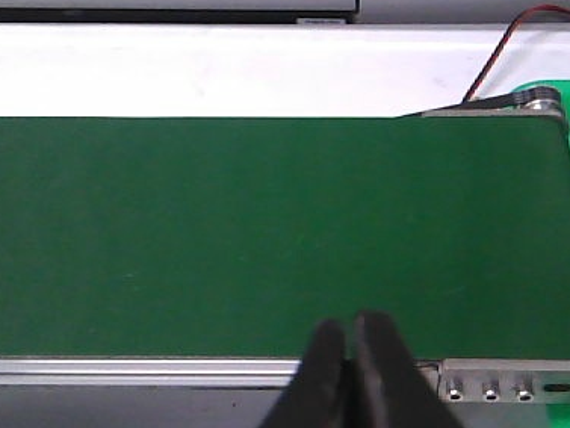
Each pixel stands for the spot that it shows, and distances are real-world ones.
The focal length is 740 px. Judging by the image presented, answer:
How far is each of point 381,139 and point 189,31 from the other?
249 mm

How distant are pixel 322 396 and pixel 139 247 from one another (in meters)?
0.278

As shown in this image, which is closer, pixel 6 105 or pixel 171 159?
pixel 171 159

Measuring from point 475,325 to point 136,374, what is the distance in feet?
0.468

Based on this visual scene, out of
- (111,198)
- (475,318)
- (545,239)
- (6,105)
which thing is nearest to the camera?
(475,318)

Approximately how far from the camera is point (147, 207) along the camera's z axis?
0.371 m

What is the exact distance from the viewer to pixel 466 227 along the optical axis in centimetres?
34.8

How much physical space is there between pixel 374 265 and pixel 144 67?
29.0 cm

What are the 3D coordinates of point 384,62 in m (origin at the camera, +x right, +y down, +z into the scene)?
(0.073, -0.112, 0.540)

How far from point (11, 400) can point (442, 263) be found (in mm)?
203

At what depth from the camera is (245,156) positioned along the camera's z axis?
1.280 feet

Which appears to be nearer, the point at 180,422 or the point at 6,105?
the point at 180,422

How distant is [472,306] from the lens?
0.320 m

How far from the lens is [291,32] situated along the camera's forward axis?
1.873 ft

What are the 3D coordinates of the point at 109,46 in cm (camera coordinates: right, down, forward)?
(-13.2, -12.7, 57.3)

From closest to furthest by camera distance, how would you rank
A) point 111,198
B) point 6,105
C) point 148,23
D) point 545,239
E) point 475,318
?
point 475,318 < point 545,239 < point 111,198 < point 6,105 < point 148,23

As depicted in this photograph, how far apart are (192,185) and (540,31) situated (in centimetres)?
32.1

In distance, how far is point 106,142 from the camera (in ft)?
1.323

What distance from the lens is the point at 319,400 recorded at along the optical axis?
88mm

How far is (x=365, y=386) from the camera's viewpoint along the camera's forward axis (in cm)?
9.1

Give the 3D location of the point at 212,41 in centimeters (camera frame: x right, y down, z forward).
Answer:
(-5.5, -13.2, 56.9)

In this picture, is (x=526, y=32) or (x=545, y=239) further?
(x=526, y=32)

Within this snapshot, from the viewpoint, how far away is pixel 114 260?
35.2 centimetres
